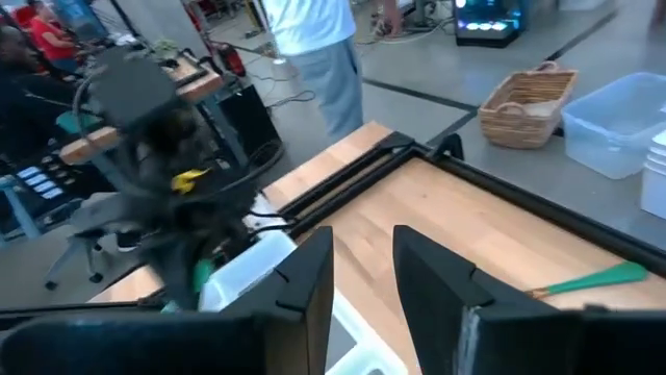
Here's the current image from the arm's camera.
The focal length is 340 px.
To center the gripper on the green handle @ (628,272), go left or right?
Right

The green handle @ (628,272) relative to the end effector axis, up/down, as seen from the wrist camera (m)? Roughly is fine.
Down: 0.16 m

